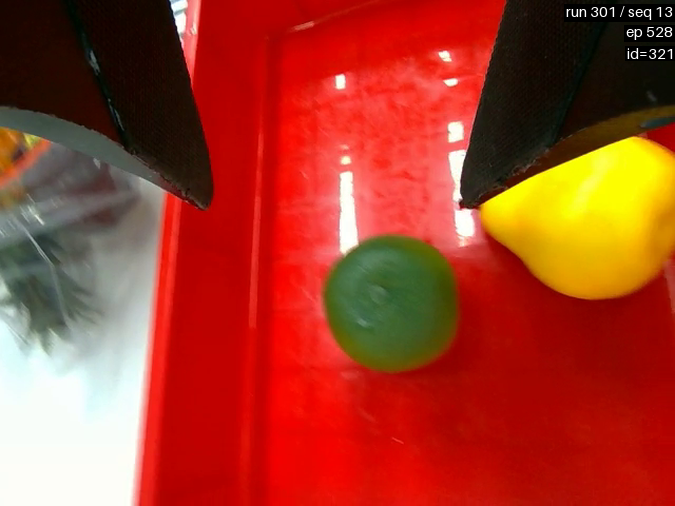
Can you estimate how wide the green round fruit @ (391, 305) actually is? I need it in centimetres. roughly 7.0 cm
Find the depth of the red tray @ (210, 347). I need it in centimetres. roughly 25.2 cm
